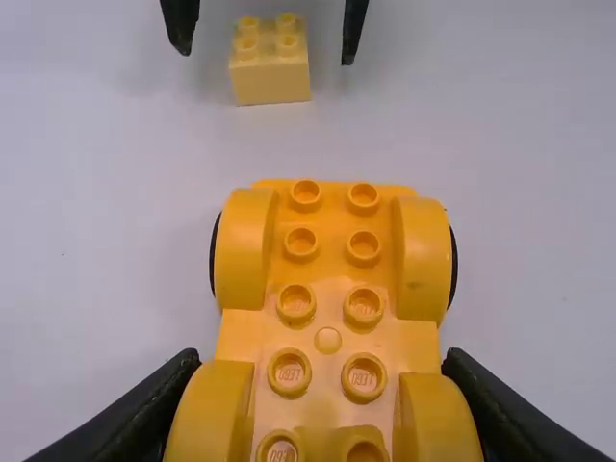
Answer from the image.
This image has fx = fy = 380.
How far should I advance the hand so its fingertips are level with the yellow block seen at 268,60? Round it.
0.10 metres.
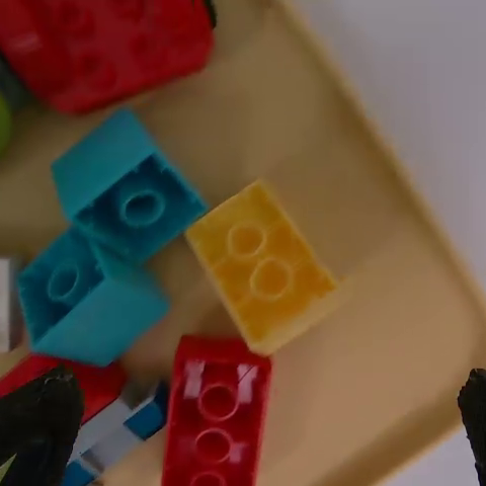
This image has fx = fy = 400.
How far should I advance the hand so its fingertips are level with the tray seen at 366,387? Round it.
0.05 metres.
